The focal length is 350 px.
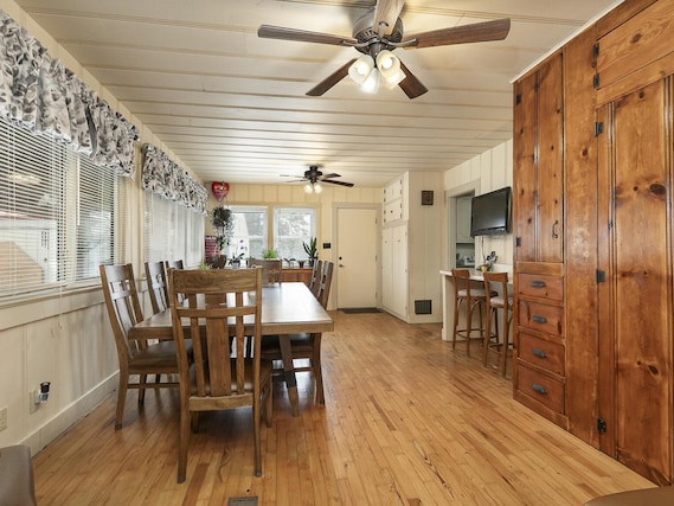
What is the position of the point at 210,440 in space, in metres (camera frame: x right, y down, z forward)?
(-0.74, 1.10, 2.01)

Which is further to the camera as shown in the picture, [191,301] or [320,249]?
[320,249]

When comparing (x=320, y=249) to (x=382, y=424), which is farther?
(x=320, y=249)

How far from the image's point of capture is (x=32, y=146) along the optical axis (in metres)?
1.83

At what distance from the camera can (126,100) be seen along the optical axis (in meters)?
2.86

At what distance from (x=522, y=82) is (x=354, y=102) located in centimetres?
126

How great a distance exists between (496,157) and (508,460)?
342 cm

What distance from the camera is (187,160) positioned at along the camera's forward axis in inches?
187

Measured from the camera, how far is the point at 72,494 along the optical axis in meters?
1.53

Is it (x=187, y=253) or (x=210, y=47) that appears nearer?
(x=210, y=47)

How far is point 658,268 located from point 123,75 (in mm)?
3429

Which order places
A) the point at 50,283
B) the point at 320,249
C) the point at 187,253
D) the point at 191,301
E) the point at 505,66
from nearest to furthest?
the point at 191,301 < the point at 50,283 < the point at 505,66 < the point at 187,253 < the point at 320,249

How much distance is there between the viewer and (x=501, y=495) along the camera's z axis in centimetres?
159

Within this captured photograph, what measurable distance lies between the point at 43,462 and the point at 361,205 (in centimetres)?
571

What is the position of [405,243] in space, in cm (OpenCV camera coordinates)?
(107, -15, 550)

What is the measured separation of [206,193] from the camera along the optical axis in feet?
19.8

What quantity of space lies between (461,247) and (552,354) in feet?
10.5

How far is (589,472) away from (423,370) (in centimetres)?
155

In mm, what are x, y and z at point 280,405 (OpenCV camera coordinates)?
(-413, 1102, 2494)

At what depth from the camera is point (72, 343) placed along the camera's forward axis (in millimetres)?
2203

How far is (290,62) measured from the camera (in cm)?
234

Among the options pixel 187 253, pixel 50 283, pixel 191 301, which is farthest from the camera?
pixel 187 253

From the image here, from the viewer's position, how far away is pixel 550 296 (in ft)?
7.71
